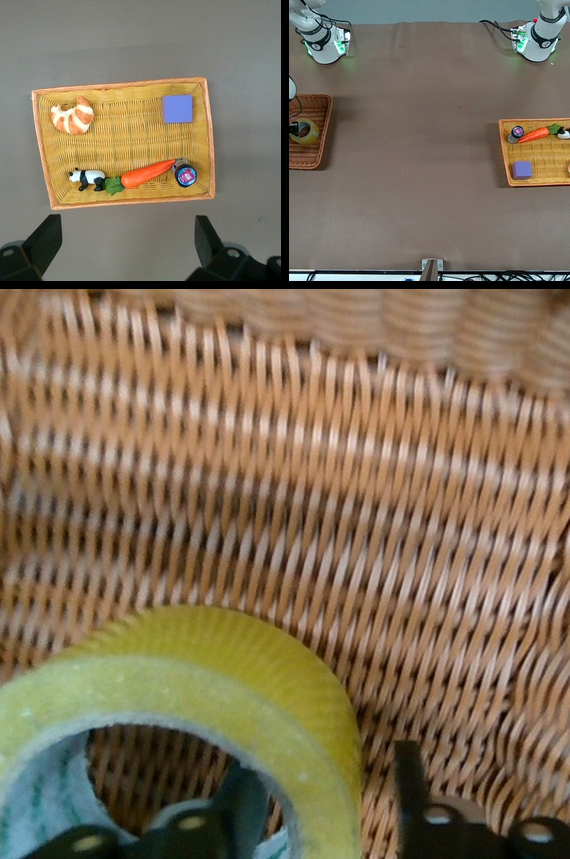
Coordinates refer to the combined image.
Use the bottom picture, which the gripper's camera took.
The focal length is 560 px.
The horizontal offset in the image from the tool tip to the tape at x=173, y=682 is 3.4 centimetres to the left.
